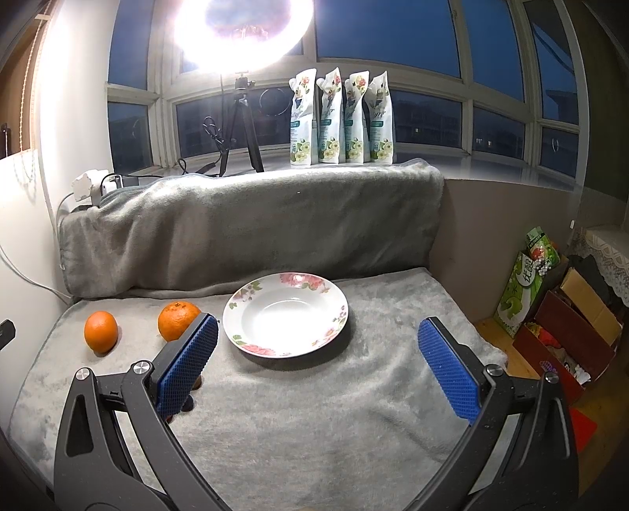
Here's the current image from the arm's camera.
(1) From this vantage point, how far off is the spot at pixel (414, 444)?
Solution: 16.3 centimeters.
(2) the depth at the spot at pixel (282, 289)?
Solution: 39.3 centimeters.
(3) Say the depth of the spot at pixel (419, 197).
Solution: 38.9 centimeters.
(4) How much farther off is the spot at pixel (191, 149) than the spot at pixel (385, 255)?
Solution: 57.6 centimeters.
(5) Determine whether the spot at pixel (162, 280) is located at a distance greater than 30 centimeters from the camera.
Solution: Yes.
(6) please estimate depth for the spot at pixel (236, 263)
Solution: 40.2 centimeters.
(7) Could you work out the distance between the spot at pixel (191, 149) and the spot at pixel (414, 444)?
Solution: 129.1 centimeters.
